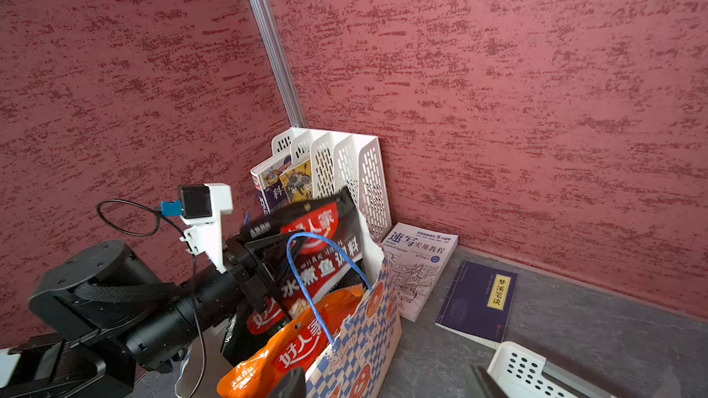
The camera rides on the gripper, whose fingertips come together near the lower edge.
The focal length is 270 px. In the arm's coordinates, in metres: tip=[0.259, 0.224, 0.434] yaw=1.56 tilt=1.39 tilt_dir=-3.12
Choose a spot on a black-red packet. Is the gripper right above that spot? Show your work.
Black-red packet: pixel (328, 267)
Going straight down, the gripper lands: below the picture
Error right in the picture ≈ -0.109 m
Error up in the picture ≈ 0.239 m
Picture right, in the arm's axes = (cos(yaw), sin(yaw)) = (cos(1.56), sin(1.56)) = (0.011, 1.000)
Picture up, in the arm's axes = (-sin(yaw), cos(yaw)) = (-1.000, 0.011)
Move = error right × picture right + error up × picture up = -0.109 × (0.011, 1.000) + 0.239 × (-1.000, 0.011) = (-0.240, -0.106) m
Target = tip + move = (0.259, 0.224) + (-0.240, -0.106) = (0.019, 0.118) m
Length of the move = √((-0.240)² + (-0.106)²) = 0.262 m
Lined up (within 0.02 m)? 0.262 ≥ 0.02, so no
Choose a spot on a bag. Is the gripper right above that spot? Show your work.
Bag: pixel (355, 370)
Going straight down, the gripper lands: below the picture
Error right in the picture ≈ -0.077 m
Error up in the picture ≈ 0.133 m
Picture right, in the arm's axes = (cos(yaw), sin(yaw)) = (cos(1.56), sin(1.56)) = (0.011, 1.000)
Picture up, in the arm's axes = (-sin(yaw), cos(yaw)) = (-1.000, 0.011)
Move = error right × picture right + error up × picture up = -0.077 × (0.011, 1.000) + 0.133 × (-1.000, 0.011) = (-0.134, -0.076) m
Target = tip + move = (0.259, 0.224) + (-0.134, -0.076) = (0.125, 0.148) m
Length of the move = √((-0.134)² + (-0.076)²) = 0.154 m
Lined up (within 0.02 m)? 0.154 ≥ 0.02, so no
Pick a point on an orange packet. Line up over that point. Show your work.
Orange packet: pixel (284, 352)
Going straight down, the gripper lands: below the picture
Error right in the picture ≈ -0.136 m
Error up in the picture ≈ 0.116 m
Picture right, in the arm's axes = (cos(yaw), sin(yaw)) = (cos(1.56), sin(1.56)) = (0.011, 1.000)
Picture up, in the arm's axes = (-sin(yaw), cos(yaw)) = (-1.000, 0.011)
Move = error right × picture right + error up × picture up = -0.136 × (0.011, 1.000) + 0.116 × (-1.000, 0.011) = (-0.117, -0.135) m
Target = tip + move = (0.259, 0.224) + (-0.117, -0.135) = (0.142, 0.089) m
Length of the move = √((-0.117)² + (-0.135)²) = 0.179 m
Lined up before the move (within 0.02 m)? 0.179 ≥ 0.02, so no
